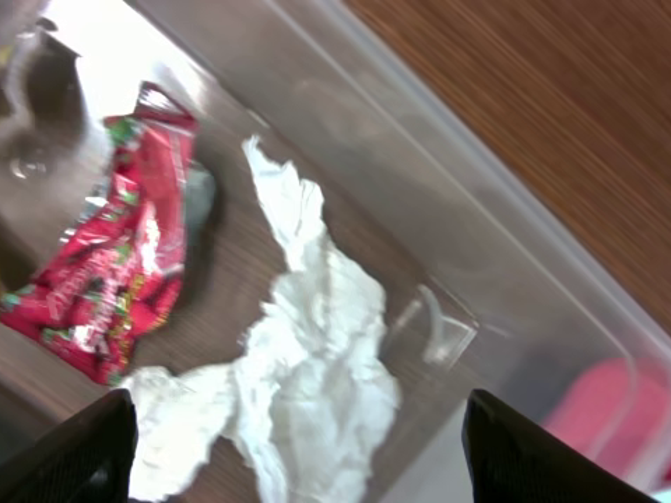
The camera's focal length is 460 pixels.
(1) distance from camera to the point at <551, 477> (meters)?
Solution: Approximately 0.069 m
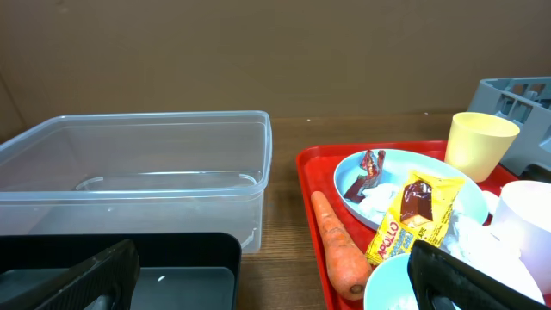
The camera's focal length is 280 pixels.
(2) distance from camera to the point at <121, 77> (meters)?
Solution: Approximately 0.579 m
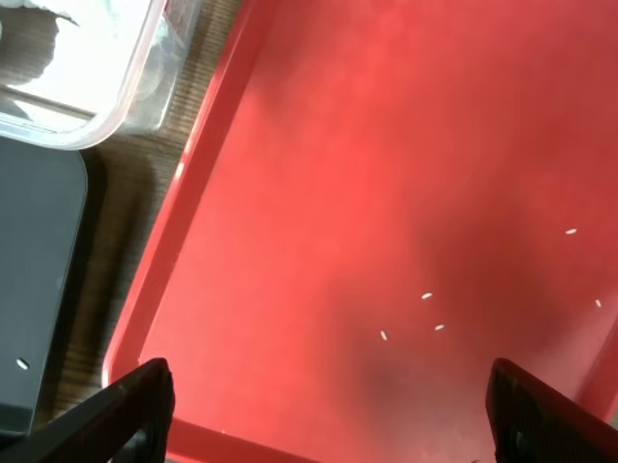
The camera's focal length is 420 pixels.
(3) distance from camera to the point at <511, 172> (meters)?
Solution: Approximately 0.238 m
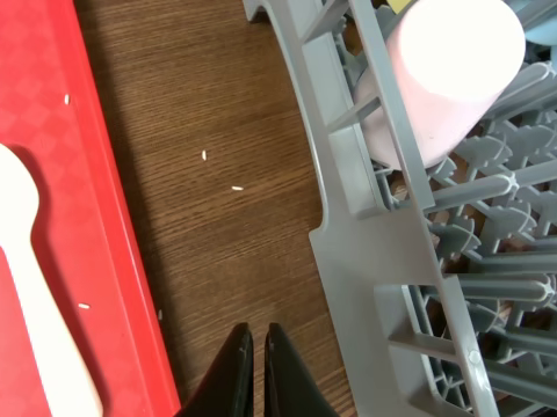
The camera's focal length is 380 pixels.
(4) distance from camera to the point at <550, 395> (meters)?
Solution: Approximately 0.184 m
